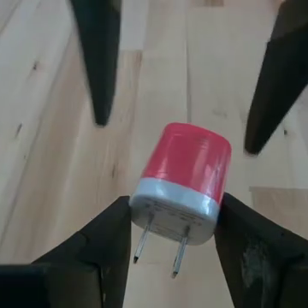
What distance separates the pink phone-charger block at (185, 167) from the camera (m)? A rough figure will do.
Around 0.09 meters
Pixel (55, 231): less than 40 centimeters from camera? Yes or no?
Yes
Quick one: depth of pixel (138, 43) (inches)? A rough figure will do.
Around 11 inches
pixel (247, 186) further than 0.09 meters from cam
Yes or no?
Yes
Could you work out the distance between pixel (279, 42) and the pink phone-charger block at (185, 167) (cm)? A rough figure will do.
Around 7 centimeters
